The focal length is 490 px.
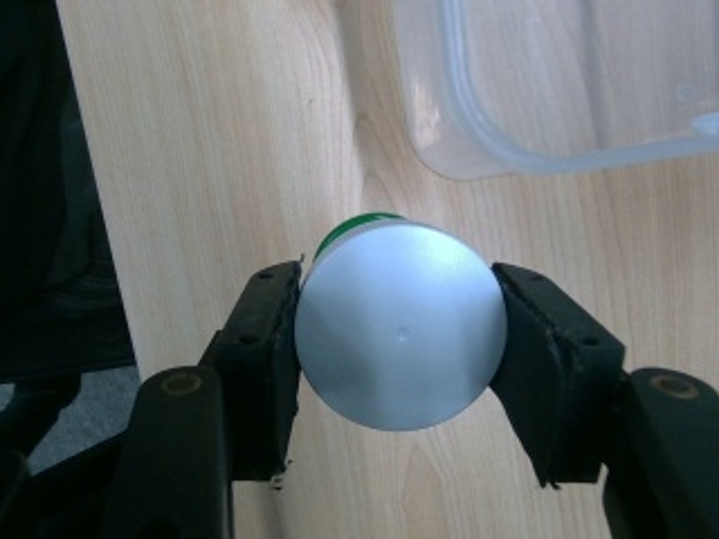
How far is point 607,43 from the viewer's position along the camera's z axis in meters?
0.252

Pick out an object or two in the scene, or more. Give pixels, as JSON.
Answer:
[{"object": "green band", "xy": [353, 223]}]

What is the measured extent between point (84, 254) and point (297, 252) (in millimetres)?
182

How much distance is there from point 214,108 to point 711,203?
0.267 meters

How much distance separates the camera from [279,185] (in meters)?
0.245

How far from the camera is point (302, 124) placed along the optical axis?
0.243m

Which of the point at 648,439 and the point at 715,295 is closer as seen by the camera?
the point at 648,439

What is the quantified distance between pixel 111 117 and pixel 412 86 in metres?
0.149

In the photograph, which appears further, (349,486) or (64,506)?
(349,486)

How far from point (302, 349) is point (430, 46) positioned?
20.5 cm

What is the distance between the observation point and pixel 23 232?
30.7 centimetres

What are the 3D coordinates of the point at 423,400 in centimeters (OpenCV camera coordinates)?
(1.2, 2.5, 9.2)

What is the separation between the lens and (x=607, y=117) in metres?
0.256

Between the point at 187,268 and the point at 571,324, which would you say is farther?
the point at 187,268

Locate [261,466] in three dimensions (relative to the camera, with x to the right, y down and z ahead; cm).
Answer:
(-1.6, 3.1, 7.7)

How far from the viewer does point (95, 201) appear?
1.039 ft

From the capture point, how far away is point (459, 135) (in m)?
0.250

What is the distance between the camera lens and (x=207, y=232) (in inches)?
9.64
